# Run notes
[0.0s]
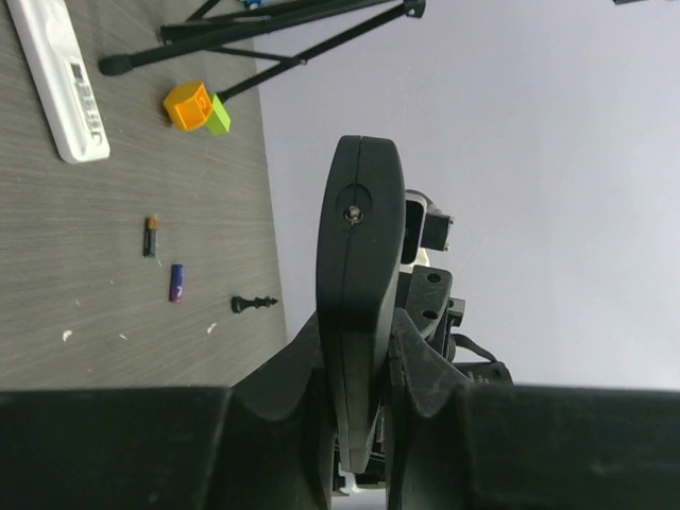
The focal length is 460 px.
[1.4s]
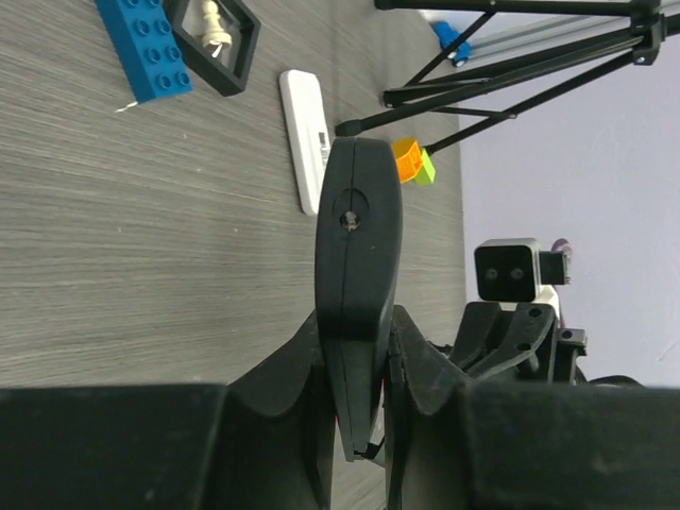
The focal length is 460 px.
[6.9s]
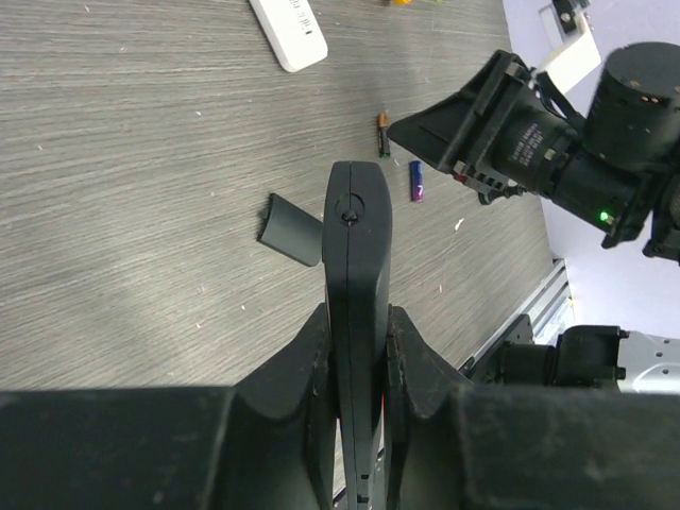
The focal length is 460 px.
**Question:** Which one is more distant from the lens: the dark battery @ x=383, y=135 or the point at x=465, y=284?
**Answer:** The point at x=465, y=284.

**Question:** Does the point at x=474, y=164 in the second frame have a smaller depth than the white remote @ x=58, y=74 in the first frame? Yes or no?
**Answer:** No.

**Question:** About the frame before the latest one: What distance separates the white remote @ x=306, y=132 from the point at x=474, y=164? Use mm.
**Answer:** 529 mm.

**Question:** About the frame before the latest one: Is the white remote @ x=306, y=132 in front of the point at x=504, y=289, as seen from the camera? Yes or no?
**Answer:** No.

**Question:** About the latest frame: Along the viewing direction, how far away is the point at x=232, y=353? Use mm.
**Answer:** 307 mm.

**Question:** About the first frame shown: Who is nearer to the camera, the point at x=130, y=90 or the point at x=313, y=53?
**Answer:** The point at x=130, y=90.

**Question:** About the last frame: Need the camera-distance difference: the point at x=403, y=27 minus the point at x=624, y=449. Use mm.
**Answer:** 455 mm.

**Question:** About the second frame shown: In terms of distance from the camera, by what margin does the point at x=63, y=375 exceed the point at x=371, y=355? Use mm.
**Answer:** 167 mm.

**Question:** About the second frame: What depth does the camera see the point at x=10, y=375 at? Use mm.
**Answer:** 231 mm.

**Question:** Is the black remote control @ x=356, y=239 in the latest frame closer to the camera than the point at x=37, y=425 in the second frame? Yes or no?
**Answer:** No.

